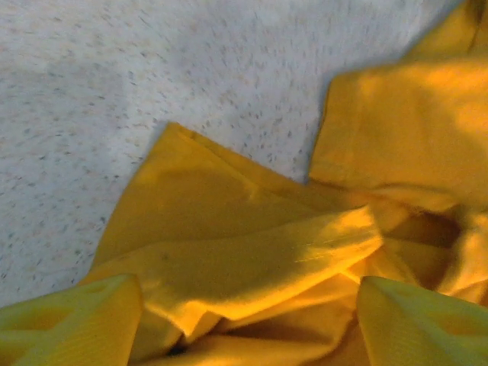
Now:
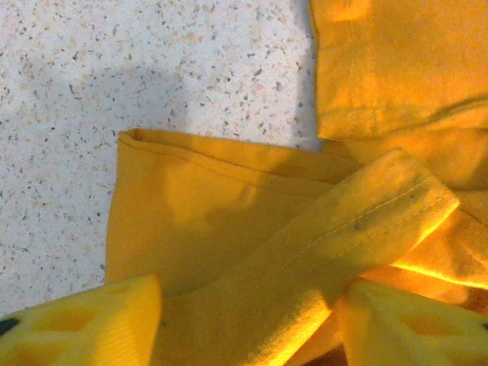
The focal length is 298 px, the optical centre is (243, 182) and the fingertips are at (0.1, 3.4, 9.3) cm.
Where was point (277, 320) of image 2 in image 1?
[263, 282]
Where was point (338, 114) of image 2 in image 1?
[324, 166]
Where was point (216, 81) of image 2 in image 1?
[248, 114]
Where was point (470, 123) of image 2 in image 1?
[396, 197]
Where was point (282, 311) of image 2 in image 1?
[269, 278]
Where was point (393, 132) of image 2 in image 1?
[353, 187]
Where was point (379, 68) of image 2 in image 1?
[356, 147]
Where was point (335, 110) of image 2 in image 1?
[323, 163]
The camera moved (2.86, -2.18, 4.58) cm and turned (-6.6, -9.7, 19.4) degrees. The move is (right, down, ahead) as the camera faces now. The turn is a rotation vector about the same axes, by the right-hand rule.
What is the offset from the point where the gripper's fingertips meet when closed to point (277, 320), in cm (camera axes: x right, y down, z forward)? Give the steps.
In image 1: (263, 282)
Lens distortion: small
Without the rotation = (263, 282) rotated by (6.6, 9.7, -19.4) degrees = (339, 228)
Shift in y = 228 − 320 = -92 px
Pixels from centre = 228 − 182 = 46 px
Depth = (focal length × move down − pixels from centre × move ahead) ÷ shift = (298 × (-2.18) − 46 × 4.58) ÷ (-92) = (-649.64 − 210.68) ÷ (-92) = -860.32 ÷ (-92) = 9.4 cm
Right of the camera = (x − centre x) × depth ÷ focal length = (277 − 243) × 9.4 ÷ 298 = 1.1 cm
Down from the camera = (y − centre y) × depth ÷ focal length = (320 − 182) × 9.4 ÷ 298 = 4.4 cm
From the fingertips = (right, down, depth) − fingertips = (1.1, 4.4, 9.4) − (0.1, 3.4, 9.3) = (1.0, 1.0, 0.1) cm
Is that point where the fingertips would close? yes
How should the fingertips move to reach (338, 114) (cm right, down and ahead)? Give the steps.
In image 1: (324, 166)
Lens distortion: small
Without the rotation = (324, 166) rotated by (6.6, 9.7, -19.4) degrees = (365, 92)
Shift in x = 365 − 338 = 27 px
Pixels from centre = 365 − 243 = 122 px
Depth = (focal length × move right − pixels from centre × move ahead) ÷ shift = (298 × 2.86 − 122 × 4.58) ÷ 27 = (852.28 − 558.76) ÷ 27 = 293.52 ÷ 27 = 10.9 cm
Right of the camera = (x − centre x) × depth ÷ focal length = (338 − 243) × 10.9 ÷ 298 = 3.5 cm
Down from the camera = (y − centre y) × depth ÷ focal length = (114 − 182) × 10.9 ÷ 298 = -2.5 cm
From the fingertips = (right, down, depth) − fingertips = (3.5, -2.5, 10.9) − (0.1, 3.4, 9.3) = (3.4, -5.9, 1.6) cm
Is that point where the fingertips would close? no
